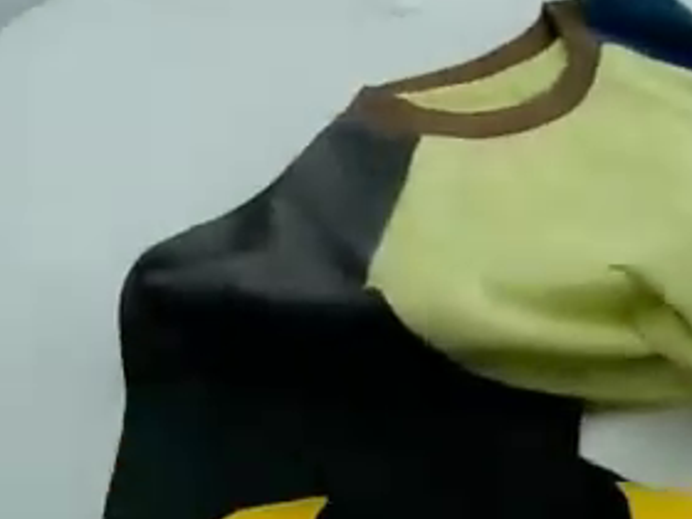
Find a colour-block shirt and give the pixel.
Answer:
(675, 240)

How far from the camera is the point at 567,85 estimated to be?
0.22 metres

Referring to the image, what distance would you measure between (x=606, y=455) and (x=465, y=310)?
0.181 ft

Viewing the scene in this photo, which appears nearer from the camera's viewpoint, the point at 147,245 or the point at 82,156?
the point at 147,245

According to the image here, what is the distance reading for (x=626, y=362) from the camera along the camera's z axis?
12.0cm

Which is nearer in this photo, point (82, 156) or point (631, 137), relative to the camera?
point (631, 137)

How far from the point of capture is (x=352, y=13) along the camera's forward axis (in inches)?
12.82

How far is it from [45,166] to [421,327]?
0.27 m

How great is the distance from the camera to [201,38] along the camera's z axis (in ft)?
1.17

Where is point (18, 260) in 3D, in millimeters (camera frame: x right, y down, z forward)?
(-173, 0, 236)

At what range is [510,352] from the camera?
128mm

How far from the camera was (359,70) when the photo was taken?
0.890 ft

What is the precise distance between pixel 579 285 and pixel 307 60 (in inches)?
8.74

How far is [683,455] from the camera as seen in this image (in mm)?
111

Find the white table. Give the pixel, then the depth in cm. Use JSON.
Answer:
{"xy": [132, 117], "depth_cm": 29.8}

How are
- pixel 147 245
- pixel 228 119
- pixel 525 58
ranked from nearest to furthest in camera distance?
pixel 147 245, pixel 525 58, pixel 228 119

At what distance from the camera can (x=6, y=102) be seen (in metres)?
0.40

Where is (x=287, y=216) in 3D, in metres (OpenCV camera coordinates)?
(-0.021, -0.015, 0.183)

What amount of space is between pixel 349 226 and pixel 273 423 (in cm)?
7.1
